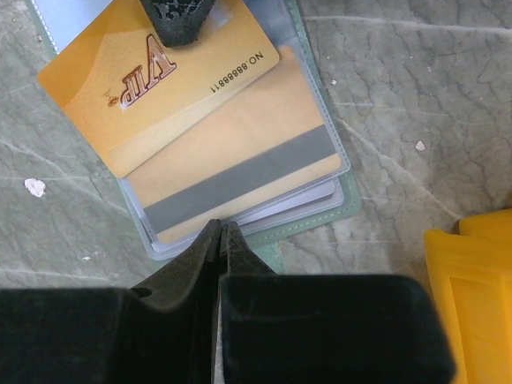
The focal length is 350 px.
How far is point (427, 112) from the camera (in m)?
0.15
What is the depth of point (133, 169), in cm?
14.9
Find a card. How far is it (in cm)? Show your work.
Location: (132, 94)
Edges: (112, 2), (199, 120)
Size in the image = √((199 − 112)² + (120 − 2)²) = 147 px
Actual size ≈ 5.4 cm
Distance = focal length × actual size / size in the image = 350 × 5.4 / 147 = 12.9 cm
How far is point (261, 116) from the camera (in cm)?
14.1
